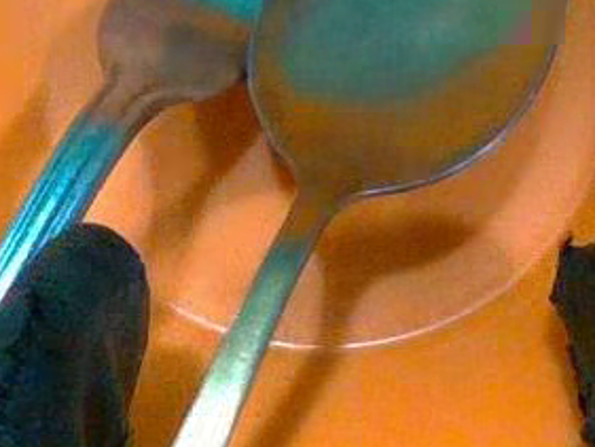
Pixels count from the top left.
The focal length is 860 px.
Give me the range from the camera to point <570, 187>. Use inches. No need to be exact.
About 5 in.
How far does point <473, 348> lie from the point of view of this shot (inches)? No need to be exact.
About 5 in.
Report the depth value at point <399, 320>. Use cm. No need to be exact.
About 12 cm.
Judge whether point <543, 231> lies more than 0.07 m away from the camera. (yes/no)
Yes.
